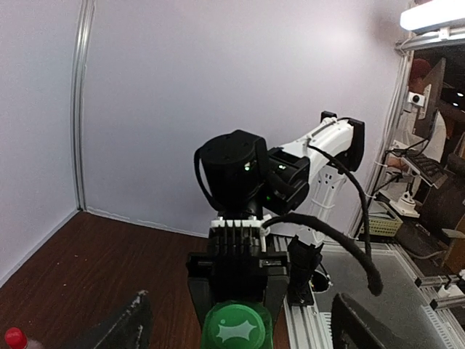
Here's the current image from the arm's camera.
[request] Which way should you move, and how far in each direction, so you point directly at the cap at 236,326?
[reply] Left 3 mm, down 26 mm.
